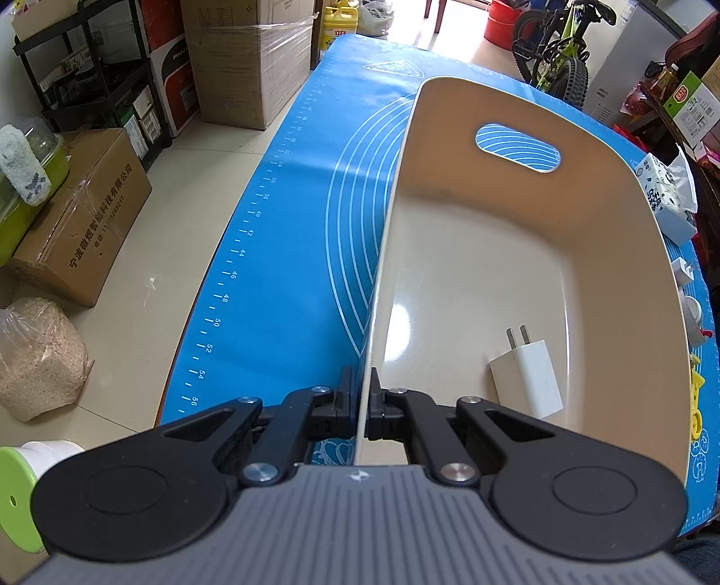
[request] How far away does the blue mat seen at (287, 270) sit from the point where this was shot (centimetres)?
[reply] I'd say 25.1 cm.
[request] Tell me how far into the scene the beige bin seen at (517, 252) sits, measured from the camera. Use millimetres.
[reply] I'd say 288 mm.
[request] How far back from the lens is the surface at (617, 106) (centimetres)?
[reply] Close to 101.4 cm.
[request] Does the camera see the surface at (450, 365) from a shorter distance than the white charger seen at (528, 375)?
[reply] no
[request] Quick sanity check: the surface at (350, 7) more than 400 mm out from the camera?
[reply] yes
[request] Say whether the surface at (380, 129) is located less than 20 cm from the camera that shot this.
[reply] no
